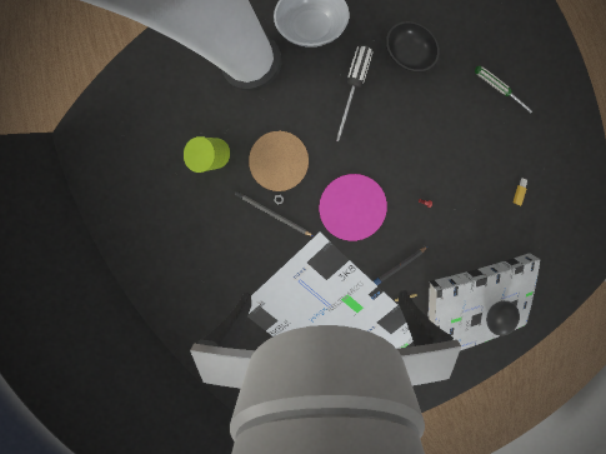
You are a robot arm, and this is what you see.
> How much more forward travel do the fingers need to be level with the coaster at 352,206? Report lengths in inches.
9.5 inches.
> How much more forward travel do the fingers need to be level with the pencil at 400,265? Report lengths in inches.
9.3 inches.
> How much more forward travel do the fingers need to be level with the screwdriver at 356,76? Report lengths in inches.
8.8 inches.
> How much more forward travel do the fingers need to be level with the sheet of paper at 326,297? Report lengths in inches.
9.5 inches.
